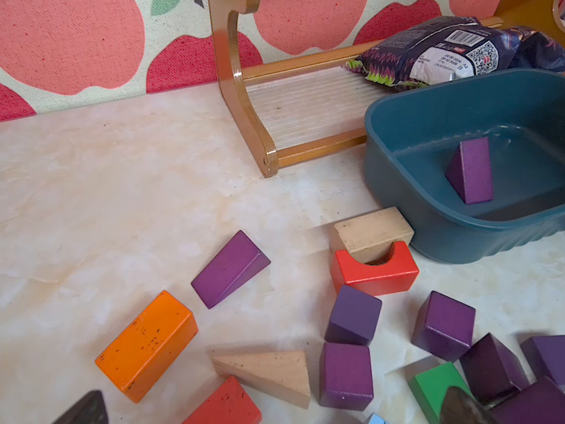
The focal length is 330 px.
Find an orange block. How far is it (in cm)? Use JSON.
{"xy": [159, 334], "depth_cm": 21.7}
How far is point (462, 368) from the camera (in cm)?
22.2
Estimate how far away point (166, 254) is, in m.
0.293
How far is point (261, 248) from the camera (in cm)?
29.5
